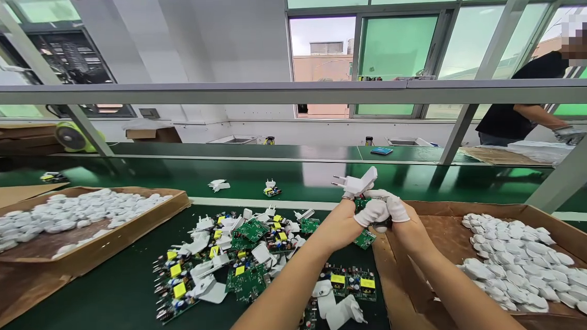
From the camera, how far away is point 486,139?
1.080 metres

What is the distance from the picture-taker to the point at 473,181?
4.092 feet

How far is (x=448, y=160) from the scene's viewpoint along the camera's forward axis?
716mm

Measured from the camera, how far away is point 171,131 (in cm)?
304.2

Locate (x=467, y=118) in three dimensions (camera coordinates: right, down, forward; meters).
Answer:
(0.779, -0.277, 0.580)

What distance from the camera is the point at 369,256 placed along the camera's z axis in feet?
1.075

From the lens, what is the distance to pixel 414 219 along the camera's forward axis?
0.174 meters

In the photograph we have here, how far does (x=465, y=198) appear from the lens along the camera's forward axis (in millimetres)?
1527

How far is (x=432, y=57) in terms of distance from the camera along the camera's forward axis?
1512mm

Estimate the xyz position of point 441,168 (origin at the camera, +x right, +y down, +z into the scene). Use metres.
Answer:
(0.806, 0.027, 0.751)

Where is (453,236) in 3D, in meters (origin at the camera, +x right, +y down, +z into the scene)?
(0.384, 0.232, 0.336)

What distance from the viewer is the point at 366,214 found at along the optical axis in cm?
17.0
